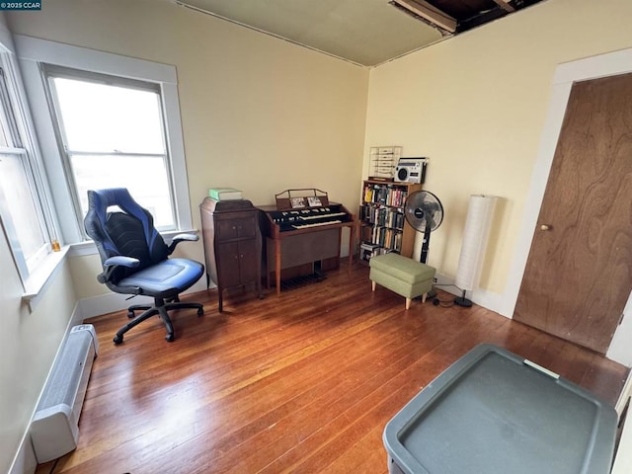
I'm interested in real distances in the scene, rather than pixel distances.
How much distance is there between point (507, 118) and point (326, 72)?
81.4 inches

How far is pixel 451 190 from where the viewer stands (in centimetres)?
296

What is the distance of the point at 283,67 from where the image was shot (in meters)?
2.94

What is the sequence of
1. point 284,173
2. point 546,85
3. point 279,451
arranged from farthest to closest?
point 284,173
point 546,85
point 279,451

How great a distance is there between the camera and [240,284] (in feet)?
8.78

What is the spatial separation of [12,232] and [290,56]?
286cm

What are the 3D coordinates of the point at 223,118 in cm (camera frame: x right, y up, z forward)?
(-95, 121, 269)

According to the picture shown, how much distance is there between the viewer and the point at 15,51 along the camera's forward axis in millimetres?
1789

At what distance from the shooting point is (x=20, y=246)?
1505 mm

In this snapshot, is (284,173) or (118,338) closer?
(118,338)

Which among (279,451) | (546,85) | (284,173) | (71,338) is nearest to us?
(279,451)

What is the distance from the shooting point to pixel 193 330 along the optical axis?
7.35ft

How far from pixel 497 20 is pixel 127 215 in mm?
3709

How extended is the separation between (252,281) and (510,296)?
2.58m

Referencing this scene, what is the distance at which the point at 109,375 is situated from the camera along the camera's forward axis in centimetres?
176

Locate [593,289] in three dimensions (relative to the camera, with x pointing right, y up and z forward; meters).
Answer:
(2.24, -0.43, 2.12)

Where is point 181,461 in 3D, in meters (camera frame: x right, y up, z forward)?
(-0.65, -1.09, 1.27)

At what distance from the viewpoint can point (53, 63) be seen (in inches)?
75.7

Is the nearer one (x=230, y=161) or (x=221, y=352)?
(x=221, y=352)

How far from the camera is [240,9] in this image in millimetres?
2334

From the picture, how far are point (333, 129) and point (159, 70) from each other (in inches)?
79.5

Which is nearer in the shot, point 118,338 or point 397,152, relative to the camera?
point 118,338

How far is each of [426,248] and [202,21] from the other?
3.15 metres
